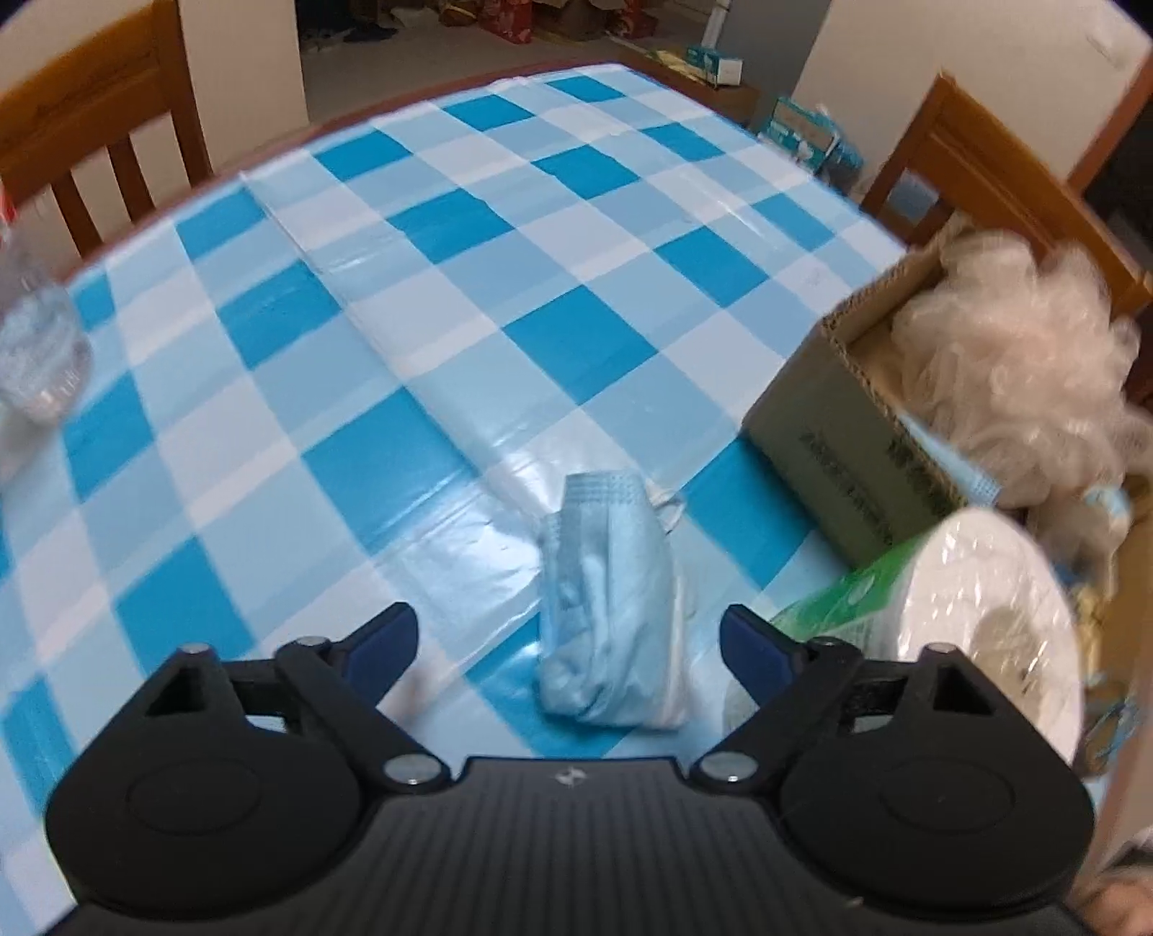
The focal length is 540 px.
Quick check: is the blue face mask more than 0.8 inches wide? Yes
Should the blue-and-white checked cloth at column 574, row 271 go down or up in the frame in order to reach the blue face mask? Down
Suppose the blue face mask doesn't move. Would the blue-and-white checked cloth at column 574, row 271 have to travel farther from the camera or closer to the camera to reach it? Closer
